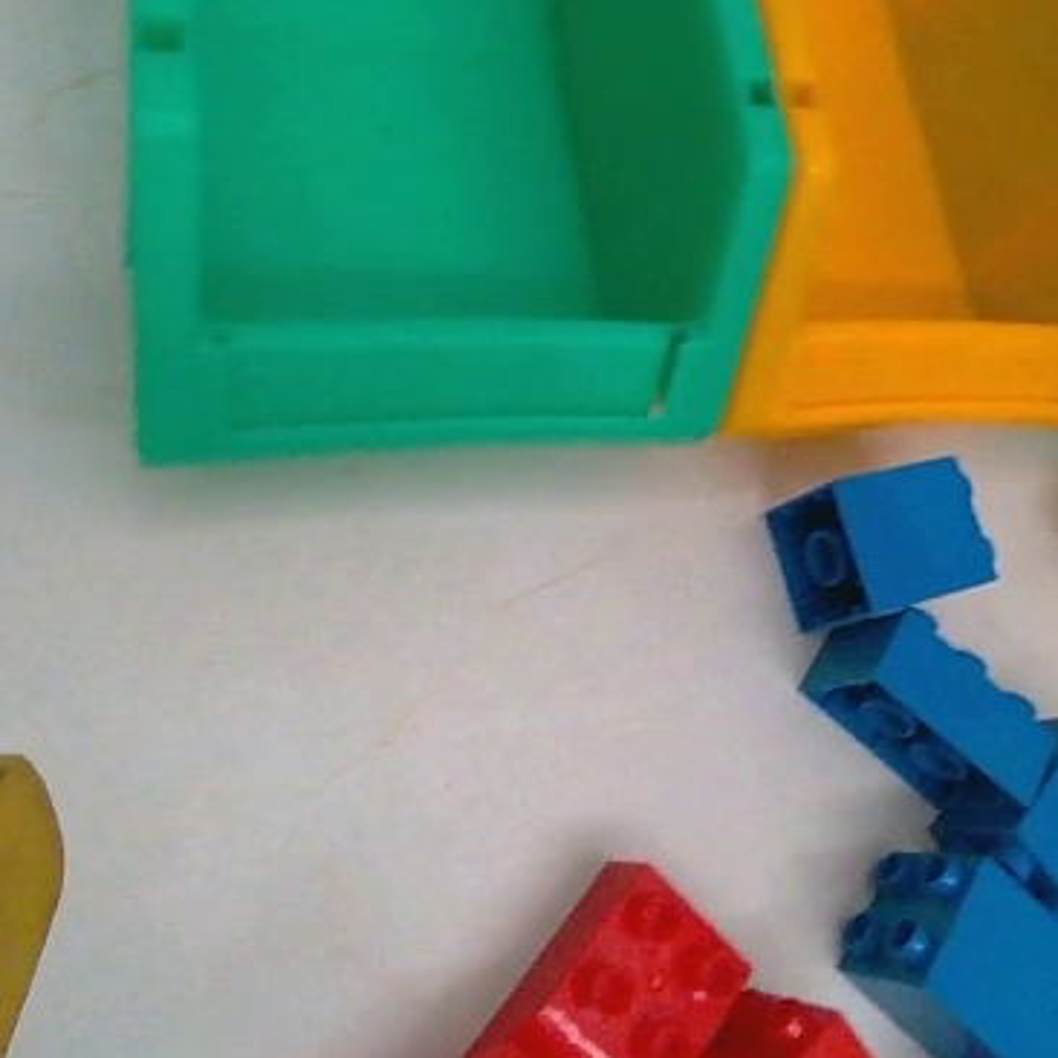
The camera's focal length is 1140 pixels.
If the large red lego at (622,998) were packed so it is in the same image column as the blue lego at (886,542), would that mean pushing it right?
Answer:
yes
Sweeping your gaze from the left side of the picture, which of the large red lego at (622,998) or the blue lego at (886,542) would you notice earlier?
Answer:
the large red lego
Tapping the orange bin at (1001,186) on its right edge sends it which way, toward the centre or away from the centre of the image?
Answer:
toward the centre
